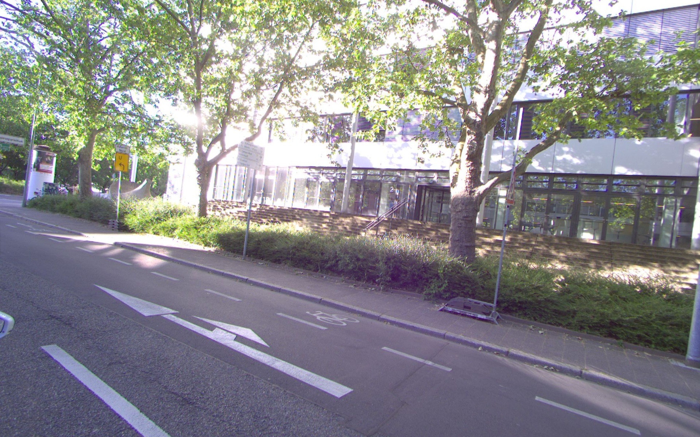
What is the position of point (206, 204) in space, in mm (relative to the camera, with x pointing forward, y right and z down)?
(14060, -5663, -910)

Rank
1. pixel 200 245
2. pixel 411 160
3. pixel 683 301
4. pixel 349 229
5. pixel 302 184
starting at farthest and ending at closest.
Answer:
1. pixel 302 184
2. pixel 411 160
3. pixel 349 229
4. pixel 200 245
5. pixel 683 301

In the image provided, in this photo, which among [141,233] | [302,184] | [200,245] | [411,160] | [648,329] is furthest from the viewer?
[302,184]

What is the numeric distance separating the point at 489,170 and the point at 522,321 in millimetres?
10647

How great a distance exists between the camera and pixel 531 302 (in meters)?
7.28

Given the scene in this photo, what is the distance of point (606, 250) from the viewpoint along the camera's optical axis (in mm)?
13269

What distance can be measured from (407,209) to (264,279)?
15.2 metres

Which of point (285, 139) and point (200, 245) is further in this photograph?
point (285, 139)

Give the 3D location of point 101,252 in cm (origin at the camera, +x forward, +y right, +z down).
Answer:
(993, -690, 66)

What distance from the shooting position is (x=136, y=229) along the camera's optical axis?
1507 cm

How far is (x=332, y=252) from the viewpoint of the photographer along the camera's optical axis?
32.6ft

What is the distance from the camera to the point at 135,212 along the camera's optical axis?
15.2 meters

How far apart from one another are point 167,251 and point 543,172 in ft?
58.4

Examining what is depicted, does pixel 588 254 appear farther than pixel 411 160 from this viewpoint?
No

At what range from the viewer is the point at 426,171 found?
73.4ft

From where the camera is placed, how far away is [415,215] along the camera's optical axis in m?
22.7

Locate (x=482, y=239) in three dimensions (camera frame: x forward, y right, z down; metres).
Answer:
(15.19, 5.54, 0.45)

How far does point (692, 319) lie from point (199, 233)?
1336 centimetres

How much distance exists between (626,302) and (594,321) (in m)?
0.93

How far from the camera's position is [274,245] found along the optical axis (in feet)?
37.4

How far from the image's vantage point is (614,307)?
6.96m

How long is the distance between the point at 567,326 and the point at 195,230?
11810mm
